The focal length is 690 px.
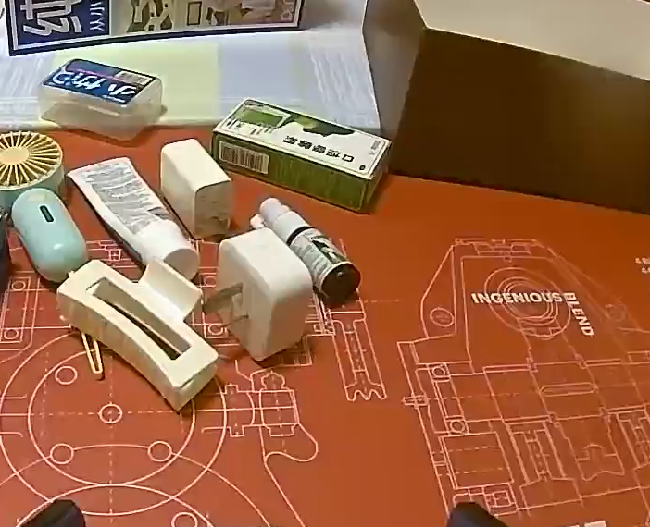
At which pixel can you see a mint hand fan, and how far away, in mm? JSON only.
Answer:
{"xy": [15, 168], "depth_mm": 399}

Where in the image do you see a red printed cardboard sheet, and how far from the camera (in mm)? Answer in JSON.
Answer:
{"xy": [471, 349], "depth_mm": 397}

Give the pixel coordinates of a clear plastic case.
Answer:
(101, 94)

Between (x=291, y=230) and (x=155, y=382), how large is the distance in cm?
13.4

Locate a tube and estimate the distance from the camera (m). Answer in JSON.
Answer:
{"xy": [129, 205], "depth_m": 0.419}

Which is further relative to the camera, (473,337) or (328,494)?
(473,337)

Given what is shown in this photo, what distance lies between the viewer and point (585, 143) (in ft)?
1.61

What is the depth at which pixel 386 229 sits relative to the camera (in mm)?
465

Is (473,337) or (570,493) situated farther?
(473,337)

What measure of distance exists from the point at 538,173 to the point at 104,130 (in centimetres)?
32.6

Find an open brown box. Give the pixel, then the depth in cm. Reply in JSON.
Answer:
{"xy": [573, 122], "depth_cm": 47.8}

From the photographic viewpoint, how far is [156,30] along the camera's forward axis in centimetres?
60.0

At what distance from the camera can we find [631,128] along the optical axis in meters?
0.48

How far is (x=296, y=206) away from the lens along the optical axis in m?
0.47

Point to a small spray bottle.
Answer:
(309, 247)

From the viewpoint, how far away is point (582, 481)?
0.34 metres

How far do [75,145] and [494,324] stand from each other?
0.32 metres

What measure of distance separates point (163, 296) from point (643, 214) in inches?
16.04

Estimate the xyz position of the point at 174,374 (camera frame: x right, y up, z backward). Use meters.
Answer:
(-0.071, -0.052, -0.316)

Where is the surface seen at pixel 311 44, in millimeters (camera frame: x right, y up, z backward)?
(-10, 211, -642)

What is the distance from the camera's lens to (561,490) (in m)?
0.34

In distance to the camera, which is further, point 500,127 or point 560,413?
point 500,127

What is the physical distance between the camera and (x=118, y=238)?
15.77 inches
